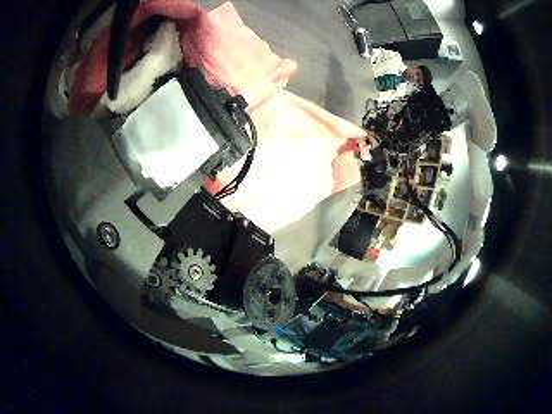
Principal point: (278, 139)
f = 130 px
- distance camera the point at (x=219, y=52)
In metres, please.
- Roughly 0.127 m.
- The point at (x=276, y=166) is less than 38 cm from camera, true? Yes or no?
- Yes.
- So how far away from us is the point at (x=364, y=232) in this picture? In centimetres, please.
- Roughly 183.1 cm.
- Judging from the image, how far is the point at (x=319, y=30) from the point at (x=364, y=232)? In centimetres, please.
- Roughly 299.9 cm.
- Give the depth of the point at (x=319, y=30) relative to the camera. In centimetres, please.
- Roughly 28.8 cm.
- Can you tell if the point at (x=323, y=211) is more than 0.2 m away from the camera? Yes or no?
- Yes.
